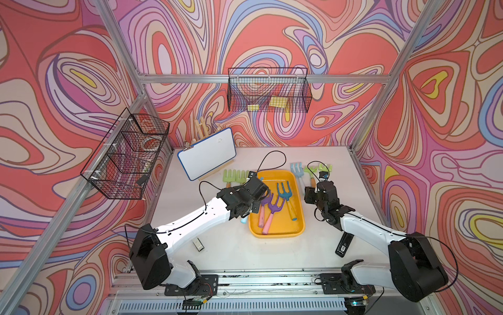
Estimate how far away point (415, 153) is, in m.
0.785
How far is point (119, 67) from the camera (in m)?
0.808
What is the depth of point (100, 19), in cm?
71.3
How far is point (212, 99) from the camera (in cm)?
102.2
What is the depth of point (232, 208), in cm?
52.4
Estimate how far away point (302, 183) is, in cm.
103.8
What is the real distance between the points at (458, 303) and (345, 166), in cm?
68.4
